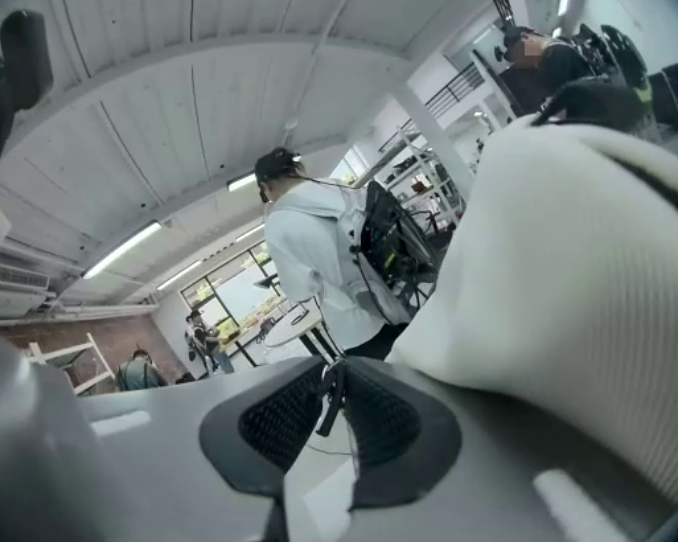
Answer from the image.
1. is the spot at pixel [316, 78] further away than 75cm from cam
yes
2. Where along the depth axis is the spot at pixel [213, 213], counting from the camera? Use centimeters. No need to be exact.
~319cm
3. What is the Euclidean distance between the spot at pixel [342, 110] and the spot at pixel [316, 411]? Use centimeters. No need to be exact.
~363cm
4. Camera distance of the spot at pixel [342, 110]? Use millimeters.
~2604mm
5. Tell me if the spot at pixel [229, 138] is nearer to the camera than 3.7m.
yes
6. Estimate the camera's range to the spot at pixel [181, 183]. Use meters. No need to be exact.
~1.97m
